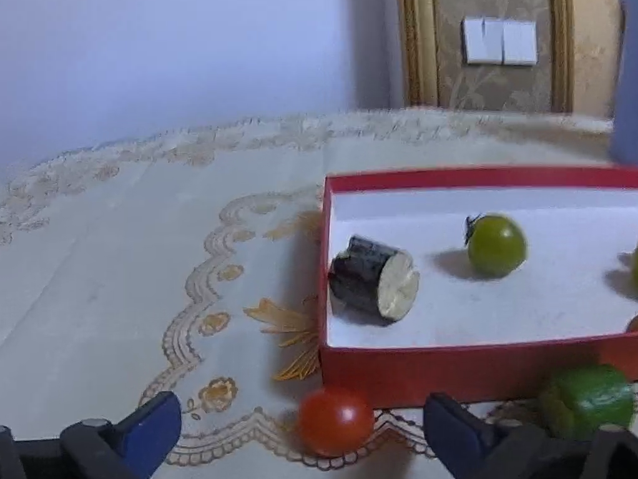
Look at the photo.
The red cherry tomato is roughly 3 cm across.
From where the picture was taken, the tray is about 17 cm away.
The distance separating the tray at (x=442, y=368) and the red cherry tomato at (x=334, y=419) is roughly 4 cm.
